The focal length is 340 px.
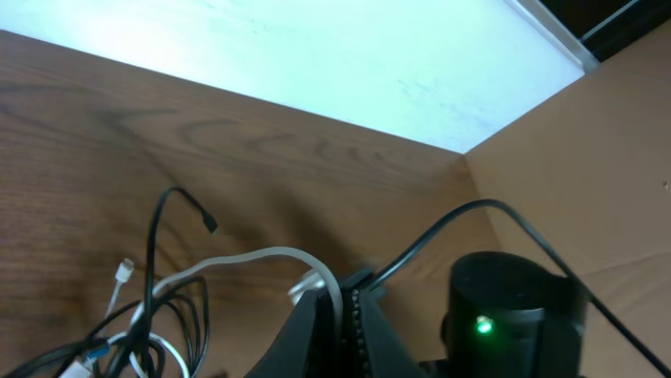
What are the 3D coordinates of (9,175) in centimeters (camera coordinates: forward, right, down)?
(35.0, -34.1, -1.4)

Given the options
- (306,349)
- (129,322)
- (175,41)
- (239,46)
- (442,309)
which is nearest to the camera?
(306,349)

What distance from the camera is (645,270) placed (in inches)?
26.42

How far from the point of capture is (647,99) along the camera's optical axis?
69.4 cm

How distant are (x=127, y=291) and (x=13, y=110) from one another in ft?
0.790

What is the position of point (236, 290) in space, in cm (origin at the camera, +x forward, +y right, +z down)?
(43.7, -13.1, 13.0)

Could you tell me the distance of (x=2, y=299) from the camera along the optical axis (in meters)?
0.307

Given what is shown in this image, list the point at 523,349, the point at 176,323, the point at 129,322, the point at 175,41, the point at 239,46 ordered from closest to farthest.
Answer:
the point at 523,349 < the point at 129,322 < the point at 176,323 < the point at 175,41 < the point at 239,46

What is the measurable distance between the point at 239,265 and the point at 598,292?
0.755m

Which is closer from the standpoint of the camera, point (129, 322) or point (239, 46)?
point (129, 322)

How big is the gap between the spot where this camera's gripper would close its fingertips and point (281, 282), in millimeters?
406

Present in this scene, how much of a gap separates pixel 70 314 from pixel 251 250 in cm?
20.5

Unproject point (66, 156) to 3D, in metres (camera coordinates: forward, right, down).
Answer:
(0.389, -0.313, -0.037)

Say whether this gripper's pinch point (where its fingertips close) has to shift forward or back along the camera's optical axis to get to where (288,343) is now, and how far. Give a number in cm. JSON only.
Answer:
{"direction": "back", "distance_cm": 3.0}

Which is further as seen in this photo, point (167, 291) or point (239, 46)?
point (239, 46)

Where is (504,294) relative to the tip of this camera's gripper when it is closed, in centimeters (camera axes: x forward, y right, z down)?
(8.8, 9.1, 2.3)

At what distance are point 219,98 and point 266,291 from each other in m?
0.323

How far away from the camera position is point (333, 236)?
1.895 ft

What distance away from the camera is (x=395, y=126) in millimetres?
806

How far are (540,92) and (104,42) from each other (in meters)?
0.886

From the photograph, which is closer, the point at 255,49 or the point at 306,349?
the point at 306,349

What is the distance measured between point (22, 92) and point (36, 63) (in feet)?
0.163

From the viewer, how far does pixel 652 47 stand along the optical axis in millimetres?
697

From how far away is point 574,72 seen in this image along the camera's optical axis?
0.776m

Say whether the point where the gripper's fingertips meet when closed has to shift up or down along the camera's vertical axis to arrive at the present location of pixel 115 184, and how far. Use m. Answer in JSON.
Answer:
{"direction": "up", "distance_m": 0.040}

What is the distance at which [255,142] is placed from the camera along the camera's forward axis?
1.860 feet

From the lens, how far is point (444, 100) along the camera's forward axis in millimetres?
755
